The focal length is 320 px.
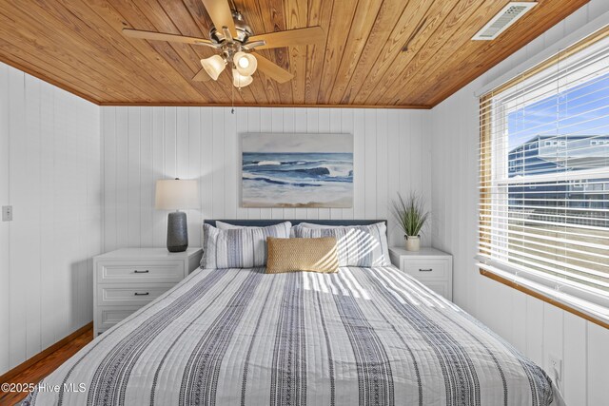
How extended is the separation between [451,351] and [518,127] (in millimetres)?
1620

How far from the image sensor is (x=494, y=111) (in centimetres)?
235

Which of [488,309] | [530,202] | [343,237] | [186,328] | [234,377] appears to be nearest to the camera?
[234,377]

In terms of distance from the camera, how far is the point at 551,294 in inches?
68.6

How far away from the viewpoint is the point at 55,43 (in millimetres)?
2047

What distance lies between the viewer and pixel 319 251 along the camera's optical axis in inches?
105

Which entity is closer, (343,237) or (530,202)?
(530,202)

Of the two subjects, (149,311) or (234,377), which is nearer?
(234,377)

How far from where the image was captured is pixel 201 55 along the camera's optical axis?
2.21 meters

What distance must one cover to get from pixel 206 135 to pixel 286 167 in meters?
0.93

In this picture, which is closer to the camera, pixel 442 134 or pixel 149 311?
pixel 149 311

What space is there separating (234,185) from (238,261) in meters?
0.95

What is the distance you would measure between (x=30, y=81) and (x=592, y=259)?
3885 millimetres

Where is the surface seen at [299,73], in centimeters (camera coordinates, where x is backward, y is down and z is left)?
(-254, -103, 4)

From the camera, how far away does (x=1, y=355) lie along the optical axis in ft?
7.32

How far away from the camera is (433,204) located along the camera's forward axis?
338 cm

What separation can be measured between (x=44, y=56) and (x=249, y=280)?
2162 mm

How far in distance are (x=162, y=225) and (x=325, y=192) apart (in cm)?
178

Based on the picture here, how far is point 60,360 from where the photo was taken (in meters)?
2.57

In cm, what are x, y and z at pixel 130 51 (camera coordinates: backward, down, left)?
(-216, -103, 118)

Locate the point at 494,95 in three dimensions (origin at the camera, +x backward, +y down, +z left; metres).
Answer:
(-2.33, -0.79, -1.39)

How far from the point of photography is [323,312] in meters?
1.72

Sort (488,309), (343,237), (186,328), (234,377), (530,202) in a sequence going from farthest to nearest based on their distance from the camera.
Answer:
(343,237) → (488,309) → (530,202) → (186,328) → (234,377)
